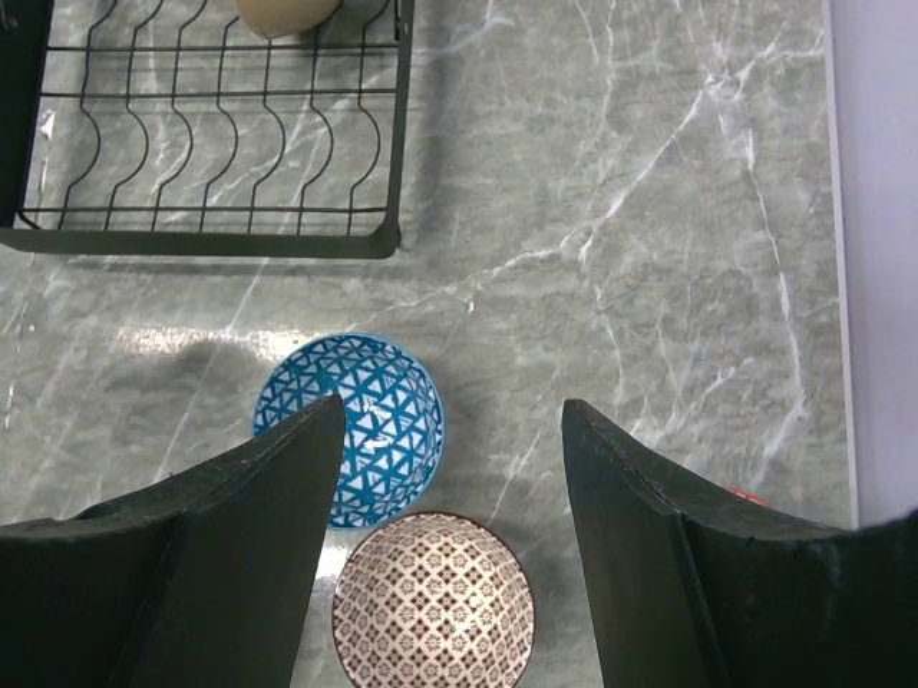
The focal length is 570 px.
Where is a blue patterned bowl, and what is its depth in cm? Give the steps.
Pixel: (396, 422)
Edge pixels: (298, 350), (417, 496)
Apparent span = √((417 − 298)² + (496 − 350)²) = 188 px
Real span ≈ 11.5 cm
Distance = focal length × real span / apparent span = 570 × 11.5 / 188 = 34.9 cm
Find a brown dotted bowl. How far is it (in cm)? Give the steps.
Pixel: (432, 608)
Edge pixels: (333, 600), (532, 600)
Apparent span = 532 − 333 = 199 px
Real span ≈ 11.4 cm
Distance = focal length × real span / apparent span = 570 × 11.4 / 199 = 32.7 cm
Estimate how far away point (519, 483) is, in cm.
38.5
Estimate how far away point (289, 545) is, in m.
0.11
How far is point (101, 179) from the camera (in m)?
0.43
